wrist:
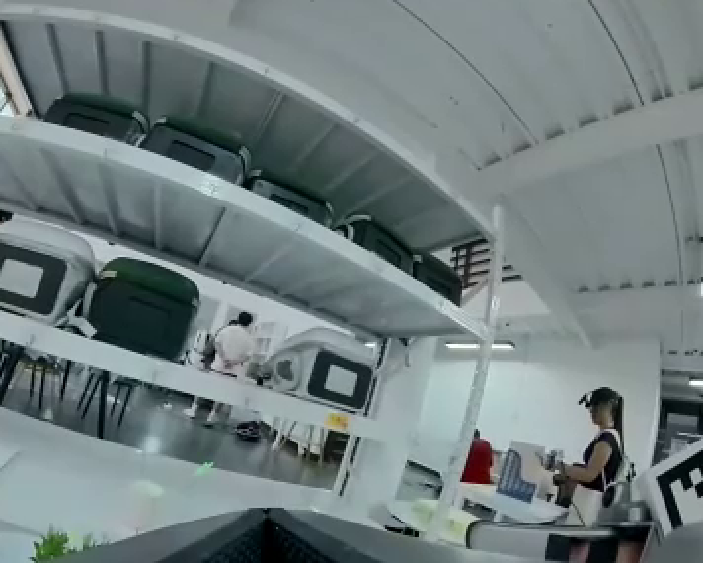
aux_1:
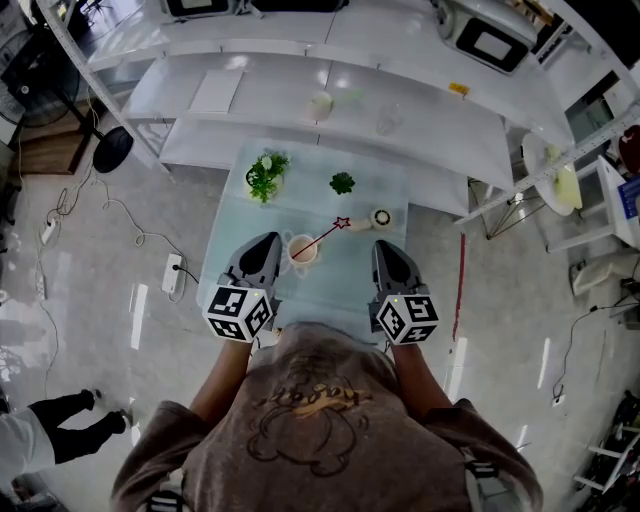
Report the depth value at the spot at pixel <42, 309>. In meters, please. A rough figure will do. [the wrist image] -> Approx. 0.5 meters.
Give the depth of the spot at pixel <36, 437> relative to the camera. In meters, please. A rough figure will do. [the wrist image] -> Approx. 0.5 meters.
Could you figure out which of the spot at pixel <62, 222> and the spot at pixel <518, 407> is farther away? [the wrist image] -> The spot at pixel <518, 407>.
